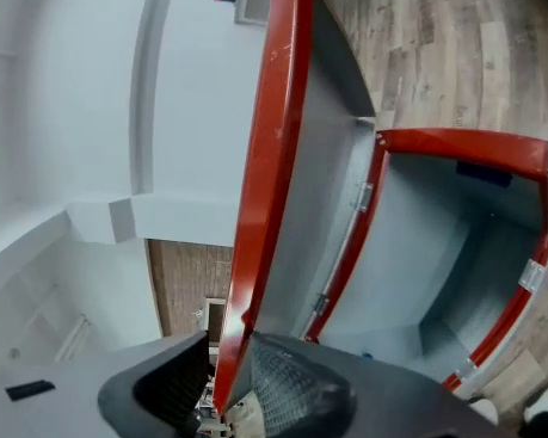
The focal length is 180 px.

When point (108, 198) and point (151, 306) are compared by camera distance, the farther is point (151, 306).
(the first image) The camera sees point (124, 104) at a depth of 3.4 feet.
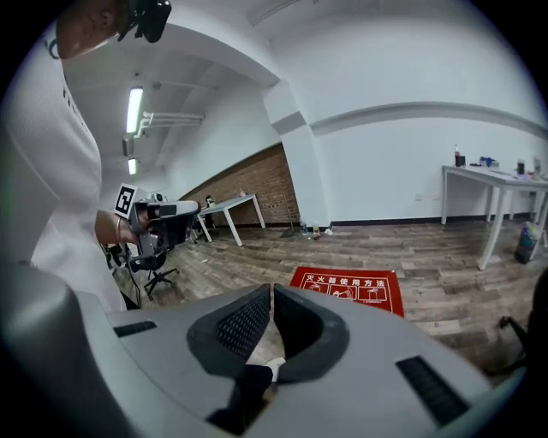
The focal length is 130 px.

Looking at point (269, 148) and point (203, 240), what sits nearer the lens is point (269, 148).
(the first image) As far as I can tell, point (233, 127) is 4.8 feet from the camera.
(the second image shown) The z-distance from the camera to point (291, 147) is 5.2 feet.
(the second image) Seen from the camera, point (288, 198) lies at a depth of 7.1 feet.
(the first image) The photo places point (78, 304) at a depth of 4.9 feet.
